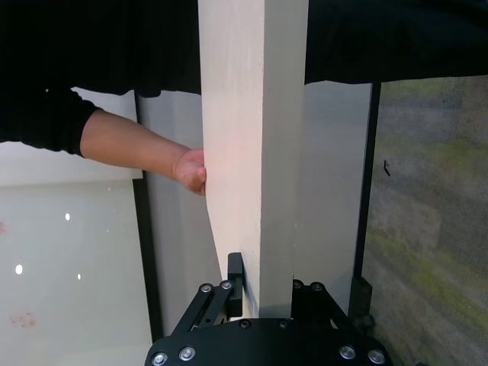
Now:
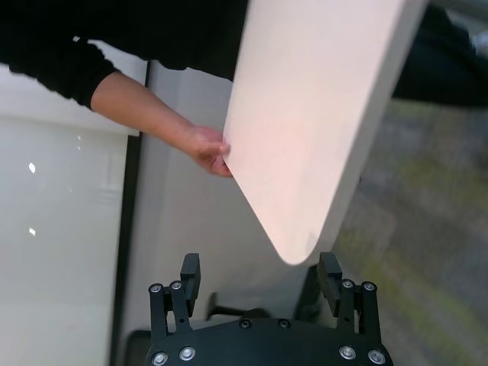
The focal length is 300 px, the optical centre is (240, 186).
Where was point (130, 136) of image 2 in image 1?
[134, 180]
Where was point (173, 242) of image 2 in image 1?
[202, 276]
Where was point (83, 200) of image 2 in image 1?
[104, 252]
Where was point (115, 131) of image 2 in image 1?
[122, 178]
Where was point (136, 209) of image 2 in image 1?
[157, 251]
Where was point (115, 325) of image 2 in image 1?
out of view
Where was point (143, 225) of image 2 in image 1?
[168, 265]
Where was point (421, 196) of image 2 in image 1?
[463, 183]
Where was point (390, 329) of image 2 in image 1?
[461, 342]
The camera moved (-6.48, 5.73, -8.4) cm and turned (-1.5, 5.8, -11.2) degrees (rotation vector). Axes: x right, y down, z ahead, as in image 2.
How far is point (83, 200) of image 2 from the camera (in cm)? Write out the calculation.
Same point in image 1: (104, 252)
Lens distortion: small
Without the rotation = (104, 252) rotated by (1.5, -5.8, 11.2) degrees = (56, 215)
Shift in x = 56 − 83 = -27 px
Pixels from centre = 56 − 240 = -184 px
Depth = (focal length × move right − pixels from centre × move ahead) / shift = (300 × (-6.48) − (-184) × (-8.4)) / (-27) = (-1944 − 1545.6) / (-27) = -3489.6 / (-27) = 129.2 cm
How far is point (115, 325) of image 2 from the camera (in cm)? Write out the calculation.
Same point in image 1: out of view, so can't triangulate
Estimated depth ≈ 152.7 cm
